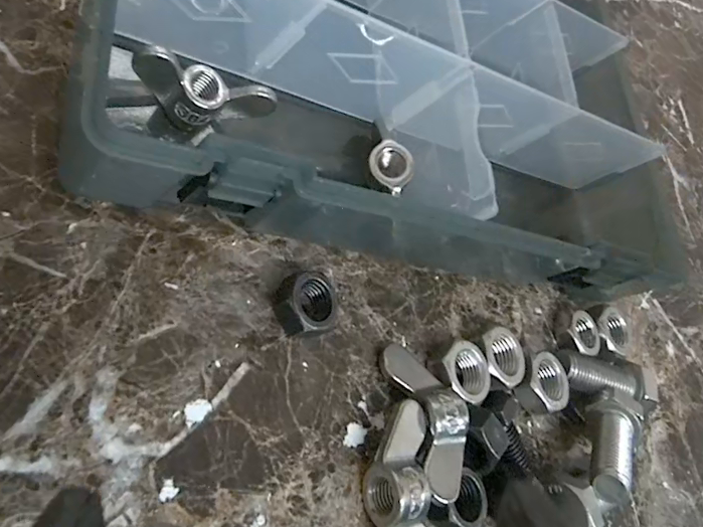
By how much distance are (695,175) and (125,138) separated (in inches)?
18.28

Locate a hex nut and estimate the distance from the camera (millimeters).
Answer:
[391, 165], 285 millimeters

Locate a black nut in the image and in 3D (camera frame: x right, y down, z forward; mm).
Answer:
(306,301), at (-18, 11, 258)

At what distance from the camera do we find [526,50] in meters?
0.34

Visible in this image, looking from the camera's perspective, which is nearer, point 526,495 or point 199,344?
point 526,495

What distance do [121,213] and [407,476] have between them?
129 millimetres

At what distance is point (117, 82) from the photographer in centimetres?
23.0

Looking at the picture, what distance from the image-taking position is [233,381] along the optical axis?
23.6 centimetres

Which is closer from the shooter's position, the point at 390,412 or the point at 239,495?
the point at 239,495

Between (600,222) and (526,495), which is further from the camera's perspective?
(600,222)

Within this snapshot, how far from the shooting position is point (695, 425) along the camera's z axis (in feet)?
1.34

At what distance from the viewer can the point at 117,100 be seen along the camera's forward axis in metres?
0.23

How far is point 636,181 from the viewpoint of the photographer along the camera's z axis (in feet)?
1.22

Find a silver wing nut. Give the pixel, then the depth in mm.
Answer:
(200,95), 238 mm

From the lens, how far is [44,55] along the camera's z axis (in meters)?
0.22

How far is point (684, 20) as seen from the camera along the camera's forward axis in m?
0.62

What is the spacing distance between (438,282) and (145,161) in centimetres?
16.4

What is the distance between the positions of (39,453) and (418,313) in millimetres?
160

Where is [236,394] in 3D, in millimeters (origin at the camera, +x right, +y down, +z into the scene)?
(-39, 39, 235)

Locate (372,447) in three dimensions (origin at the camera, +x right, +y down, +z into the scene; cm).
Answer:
(0.6, 6.1, 26.6)
